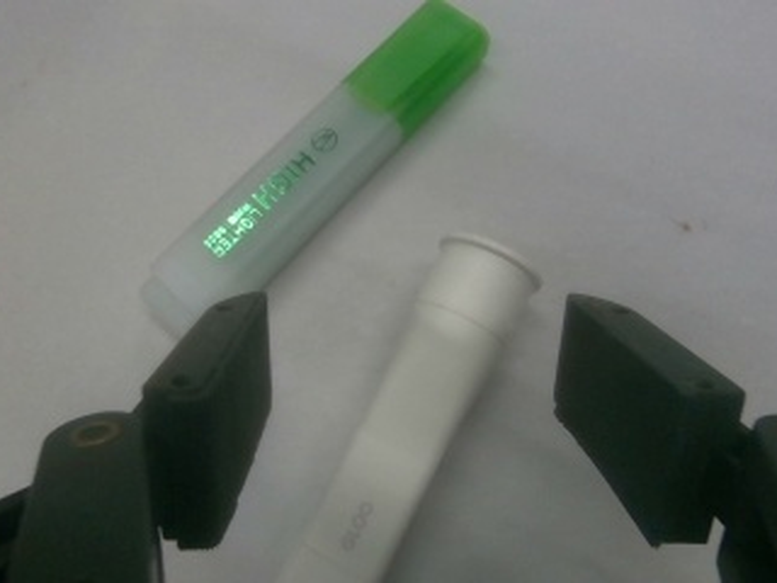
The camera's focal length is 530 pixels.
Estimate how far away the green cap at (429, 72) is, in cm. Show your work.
Physical size ≈ 2.4 cm
Endpoints: (392, 35), (451, 94)
Size in pixels = √((451 − 392)² + (94 − 35)²) = 83 px
Depth = focal length × physical size ÷ size in pixels = 530 × 2.4 ÷ 83 = 15.3 cm
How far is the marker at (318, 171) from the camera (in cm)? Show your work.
Physical size ≈ 2.3 cm
Endpoints: (285, 138), (345, 198)
Size in pixels = √((345 − 285)² + (198 − 138)²) = 85 px
Depth = focal length × physical size ÷ size in pixels = 530 × 2.3 ÷ 85 = 14.3 cm
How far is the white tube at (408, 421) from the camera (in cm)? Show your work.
Physical size ≈ 1.8 cm
Endpoints: (372, 404), (448, 441)
Size in pixels = √((448 − 372)² + (441 − 404)²) = 85 px
Depth = focal length × physical size ÷ size in pixels = 530 × 1.8 ÷ 85 = 11.2 cm
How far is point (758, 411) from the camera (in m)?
0.13
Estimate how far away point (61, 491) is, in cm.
5.5
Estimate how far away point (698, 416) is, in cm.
6.6
